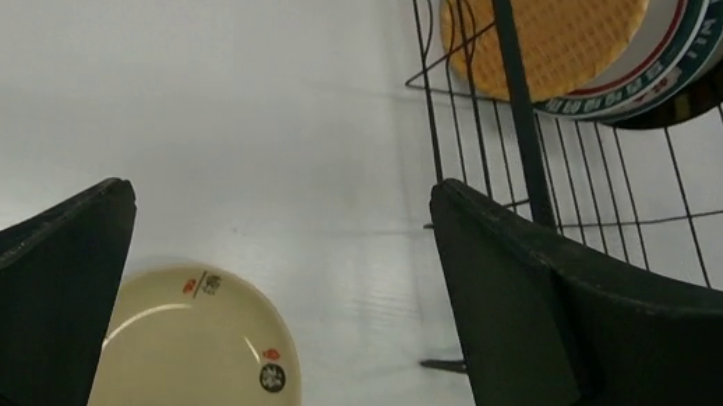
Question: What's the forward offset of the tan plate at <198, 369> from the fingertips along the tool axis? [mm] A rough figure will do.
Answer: around 12 mm

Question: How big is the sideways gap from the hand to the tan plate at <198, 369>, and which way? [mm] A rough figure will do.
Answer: 58 mm to the left

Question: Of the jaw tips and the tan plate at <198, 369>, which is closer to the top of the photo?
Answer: the jaw tips

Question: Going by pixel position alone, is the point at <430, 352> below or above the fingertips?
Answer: below

